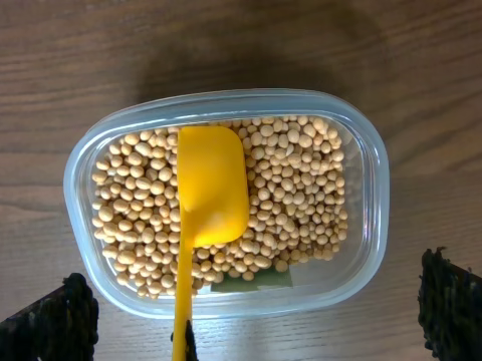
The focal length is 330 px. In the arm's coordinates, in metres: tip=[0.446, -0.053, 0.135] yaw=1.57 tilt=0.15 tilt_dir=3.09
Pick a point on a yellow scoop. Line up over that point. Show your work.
Yellow scoop: pixel (212, 175)
Spot straight below the gripper: (245, 211)
Gap right in the picture ~ -0.016 m
Gap up in the picture ~ 0.018 m
Picture right, in the arm's axes = (cos(yaw), sin(yaw)) = (cos(1.57), sin(1.57)) = (0.001, 1.000)
Picture up, in the arm's axes = (-sin(yaw), cos(yaw)) = (-1.000, 0.001)
Move = gap right * picture right + gap up * picture up = -0.016 * (0.001, 1.000) + 0.018 * (-1.000, 0.001) = (-0.018, -0.016) m
Goal = tip + move = (0.446, -0.053) + (-0.018, -0.016) = (0.428, -0.069) m
Length of the move = sqrt((-0.018)**2 + (-0.016)**2) = 0.024 m
Lined up before moving (within 0.02 m)? 0.024 >= 0.02, so no
